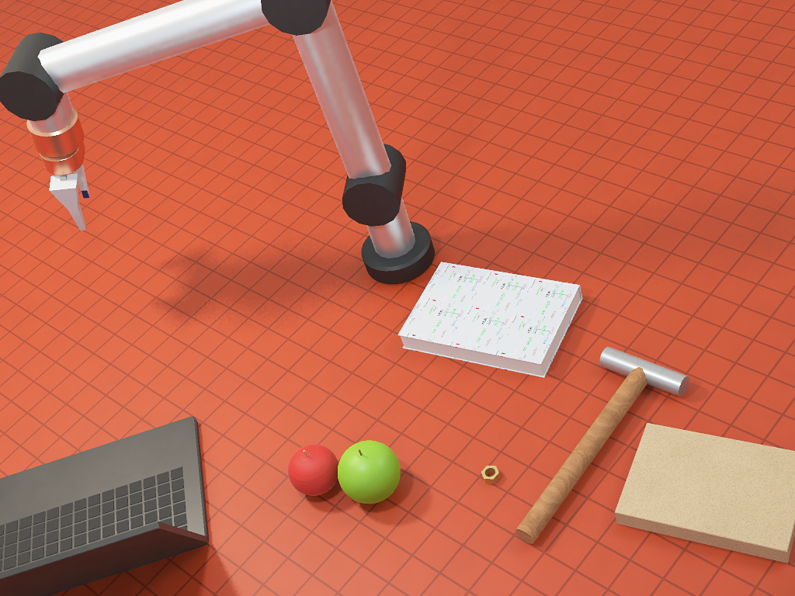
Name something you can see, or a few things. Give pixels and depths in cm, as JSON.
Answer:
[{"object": "box", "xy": [712, 492], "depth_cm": 129.5}, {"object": "book", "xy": [491, 318], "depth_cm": 155.5}]

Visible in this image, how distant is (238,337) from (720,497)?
0.728m

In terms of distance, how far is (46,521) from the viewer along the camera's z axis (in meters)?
1.523

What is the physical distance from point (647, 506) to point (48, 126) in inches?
35.81

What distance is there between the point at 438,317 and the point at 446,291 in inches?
1.93

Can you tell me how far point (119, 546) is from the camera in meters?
1.290

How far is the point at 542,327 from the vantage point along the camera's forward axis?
1523 millimetres

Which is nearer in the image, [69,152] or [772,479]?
[772,479]

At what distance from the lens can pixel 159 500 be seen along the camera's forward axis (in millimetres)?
1499

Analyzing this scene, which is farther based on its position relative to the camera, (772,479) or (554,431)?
(554,431)

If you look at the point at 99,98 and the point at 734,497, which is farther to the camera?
the point at 99,98

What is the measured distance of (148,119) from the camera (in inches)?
84.84

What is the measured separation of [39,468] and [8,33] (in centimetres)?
128.4

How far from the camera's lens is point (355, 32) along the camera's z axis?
85.98 inches

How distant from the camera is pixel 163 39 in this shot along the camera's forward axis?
143.8cm

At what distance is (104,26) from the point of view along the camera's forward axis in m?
2.444

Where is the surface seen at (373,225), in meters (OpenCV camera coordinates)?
(-0.034, -0.100, 1.615)

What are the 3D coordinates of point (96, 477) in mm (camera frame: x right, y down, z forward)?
(-399, 238, 1554)
